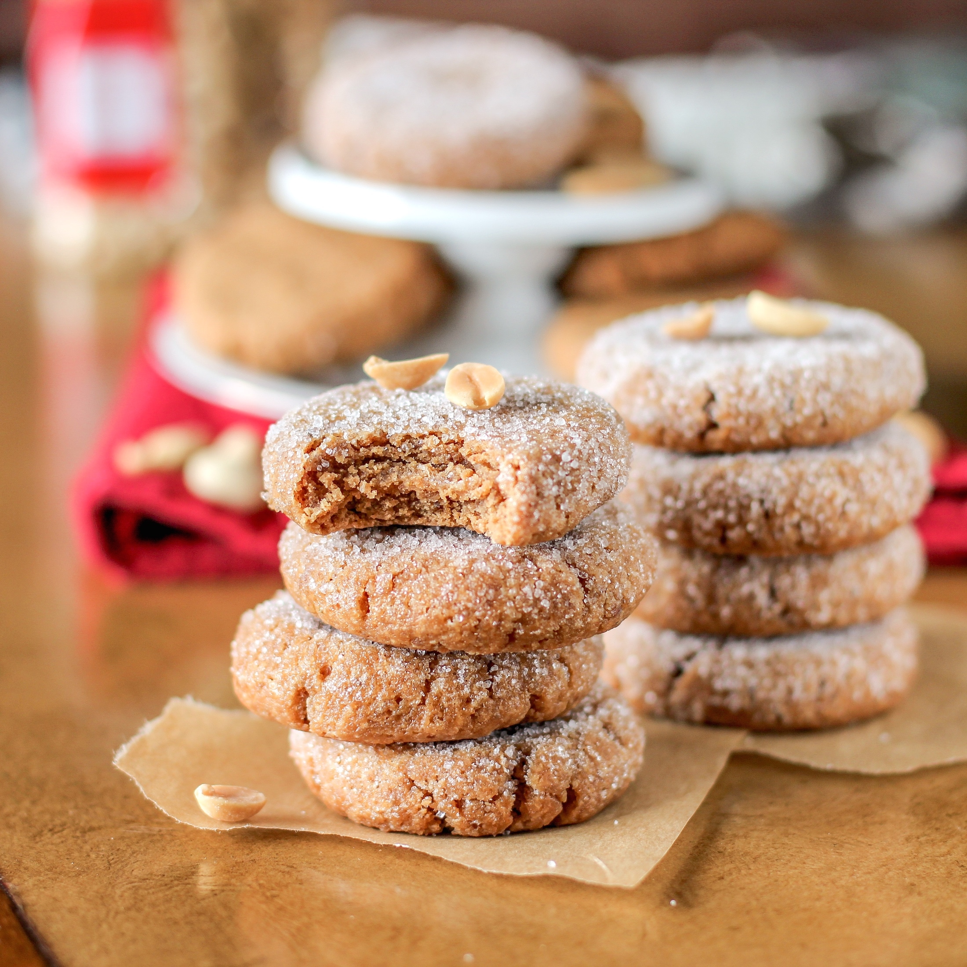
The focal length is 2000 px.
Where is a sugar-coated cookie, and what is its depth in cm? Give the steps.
Pixel: (473, 582)
Endpoints: (287, 585), (650, 579)
Apparent size = √((650 − 287)² + (585 − 579)²) = 363 px
Physical size ≈ 5.7 cm
Depth = focal length × physical size / apparent size = 2000 × 5.7 / 363 = 31.4 cm
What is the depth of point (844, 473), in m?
0.35
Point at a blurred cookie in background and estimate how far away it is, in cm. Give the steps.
Pixel: (451, 109)
Endpoints: (303, 119), (586, 103)
Apparent size = √((586 − 303)² + (119 − 103)²) = 283 px
Physical size ≈ 6.9 cm
Depth = focal length × physical size / apparent size = 2000 × 6.9 / 283 = 48.8 cm
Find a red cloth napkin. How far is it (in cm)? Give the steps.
Pixel: (161, 498)
Endpoints: (150, 286), (190, 576)
Apparent size = √((190 − 150)² + (576 − 286)²) = 293 px
Physical size ≈ 6.2 cm
Depth = focal length × physical size / apparent size = 2000 × 6.2 / 293 = 42.3 cm
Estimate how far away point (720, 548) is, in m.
0.35
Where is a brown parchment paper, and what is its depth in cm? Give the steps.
Pixel: (525, 853)
Endpoints: (114, 761), (685, 819)
Apparent size = √((685 − 114)² + (819 − 761)²) = 574 px
Physical size ≈ 9.6 cm
Depth = focal length × physical size / apparent size = 2000 × 9.6 / 574 = 33.4 cm
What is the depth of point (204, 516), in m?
0.42
